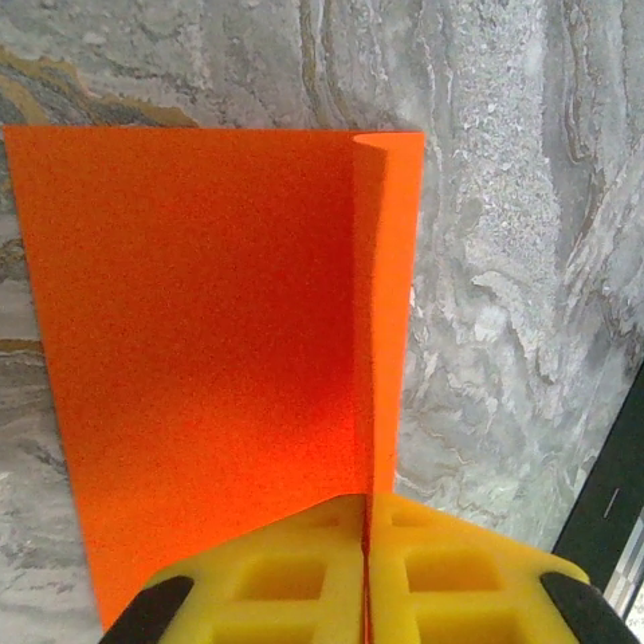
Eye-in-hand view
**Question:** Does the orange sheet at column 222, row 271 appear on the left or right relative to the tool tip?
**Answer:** left

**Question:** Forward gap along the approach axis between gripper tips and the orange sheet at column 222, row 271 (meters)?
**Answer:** 0.03

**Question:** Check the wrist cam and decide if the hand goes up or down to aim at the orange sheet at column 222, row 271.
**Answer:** up

